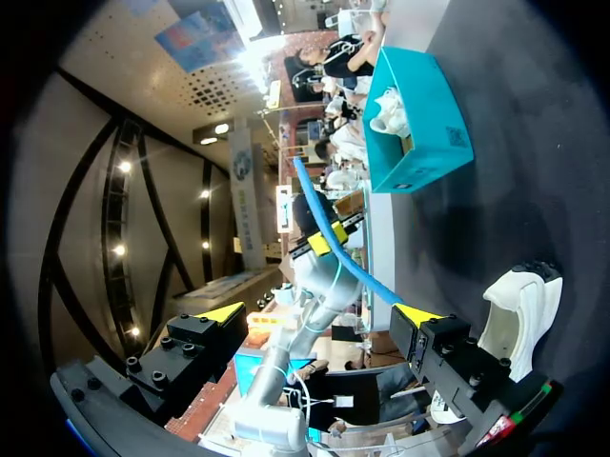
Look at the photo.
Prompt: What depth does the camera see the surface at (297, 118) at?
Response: 584.0cm, roughly.

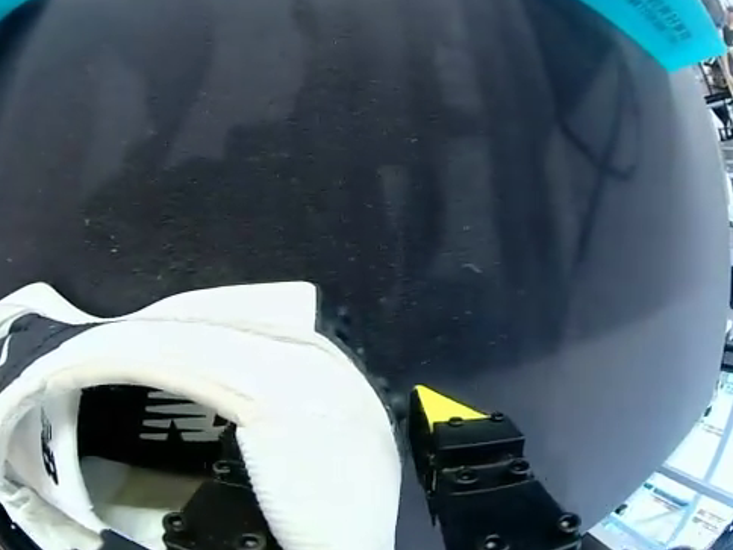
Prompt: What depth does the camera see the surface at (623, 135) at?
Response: 20.0cm, roughly.

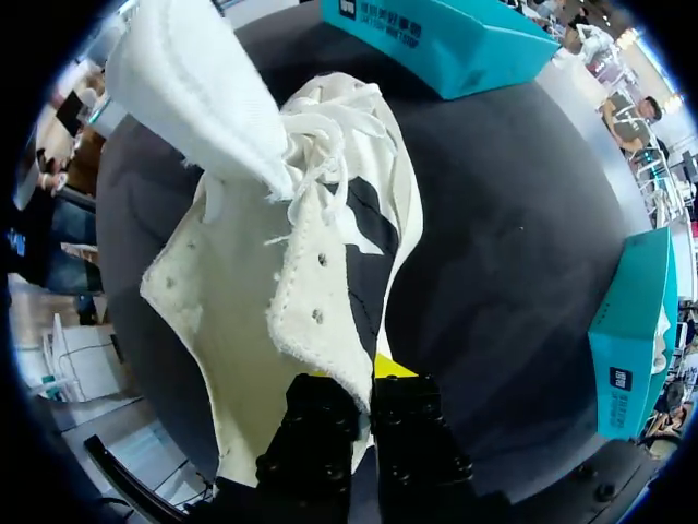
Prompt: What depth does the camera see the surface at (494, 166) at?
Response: 23.8cm, roughly.

